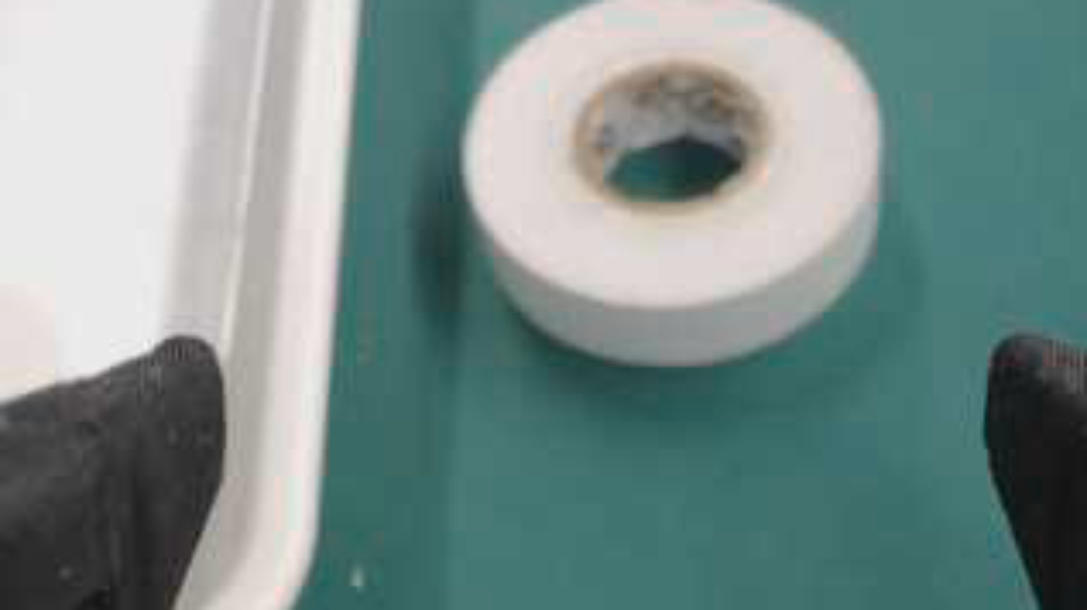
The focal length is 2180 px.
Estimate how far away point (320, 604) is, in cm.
36.8
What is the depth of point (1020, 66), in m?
0.424
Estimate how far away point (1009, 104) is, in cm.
41.9
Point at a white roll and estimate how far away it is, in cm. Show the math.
Position in the image: (793, 193)
Edges: (464, 176), (879, 176)
Apparent size = 879 - 464 = 415 px
Real size ≈ 7.4 cm
Distance = focal length · real size / apparent size = 2180 · 7.4 / 415 = 38.9 cm
